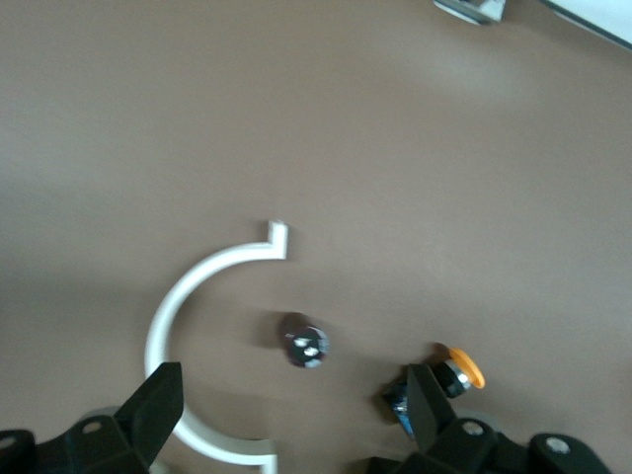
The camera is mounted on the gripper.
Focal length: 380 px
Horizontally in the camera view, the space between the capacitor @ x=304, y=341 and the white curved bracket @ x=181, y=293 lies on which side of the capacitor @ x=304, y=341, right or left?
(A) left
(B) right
(A)
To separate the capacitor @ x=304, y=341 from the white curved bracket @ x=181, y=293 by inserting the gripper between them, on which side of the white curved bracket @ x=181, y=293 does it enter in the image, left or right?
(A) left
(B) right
(B)
